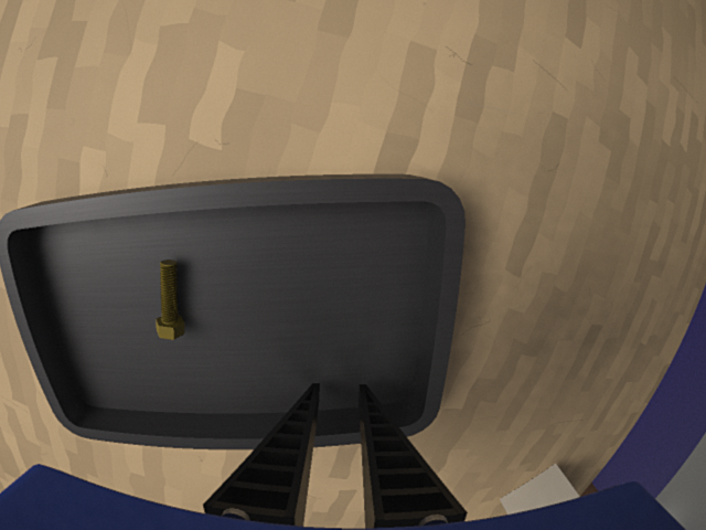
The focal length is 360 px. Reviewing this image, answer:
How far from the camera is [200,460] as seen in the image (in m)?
0.14

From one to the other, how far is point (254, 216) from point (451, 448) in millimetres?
148

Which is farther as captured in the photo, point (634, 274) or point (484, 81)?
point (634, 274)

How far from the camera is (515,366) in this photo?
0.15m

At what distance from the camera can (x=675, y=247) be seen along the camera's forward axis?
0.502 ft

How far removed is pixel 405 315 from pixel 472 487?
0.14m

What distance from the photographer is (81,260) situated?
4.02 inches

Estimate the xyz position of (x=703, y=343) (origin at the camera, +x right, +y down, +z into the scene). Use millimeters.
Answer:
(2272, 498, 1472)

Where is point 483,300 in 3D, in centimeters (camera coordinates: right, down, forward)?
(5.3, 1.4, 13.7)

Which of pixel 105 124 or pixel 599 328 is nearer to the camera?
pixel 105 124

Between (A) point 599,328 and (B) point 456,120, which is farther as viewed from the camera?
(A) point 599,328

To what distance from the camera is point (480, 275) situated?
133 millimetres

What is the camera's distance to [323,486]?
0.16 m

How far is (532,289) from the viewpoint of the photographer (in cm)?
13.9

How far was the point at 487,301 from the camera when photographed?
0.14 meters

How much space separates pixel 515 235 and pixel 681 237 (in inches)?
5.43

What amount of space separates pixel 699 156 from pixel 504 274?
0.17m
